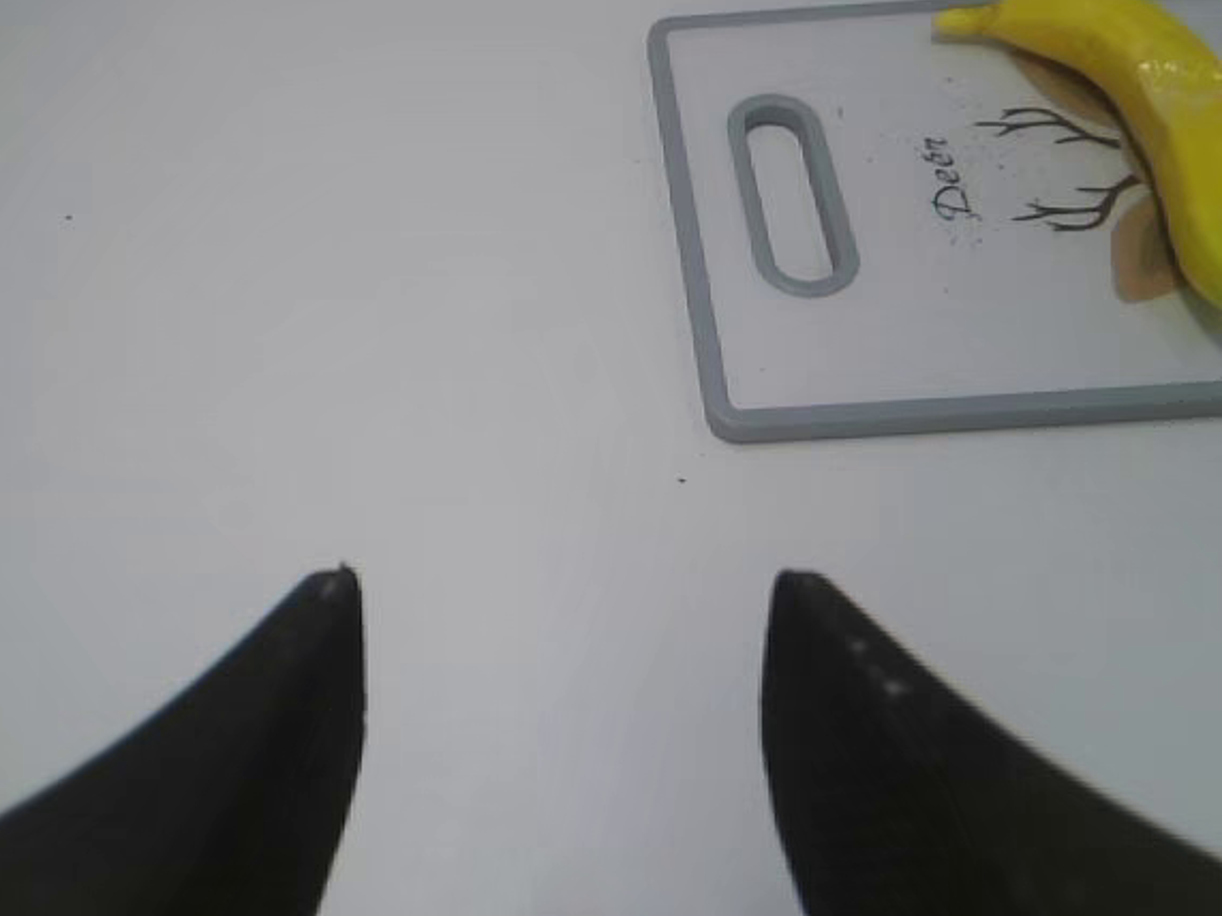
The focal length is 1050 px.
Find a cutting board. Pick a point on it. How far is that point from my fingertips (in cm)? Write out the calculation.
Where the fingertips would meet: at (563, 654), depth ≈ 12.0 cm
Cutting board: at (925, 247), depth ≈ 41.5 cm
Ahead = object depth − fingertip depth = 41.5 − 12.0 = 29.5 cm
Right of the fingertips ≈ 14.8 cm
Down from the fingertips ≈ -8.1 cm
Total distance = √(ahead² + right² + down²) = √(29.5² + 14.8² + (-8.1)²) = 34.0 cm
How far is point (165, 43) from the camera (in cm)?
51.4
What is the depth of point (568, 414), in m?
0.39
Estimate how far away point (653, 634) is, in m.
0.34
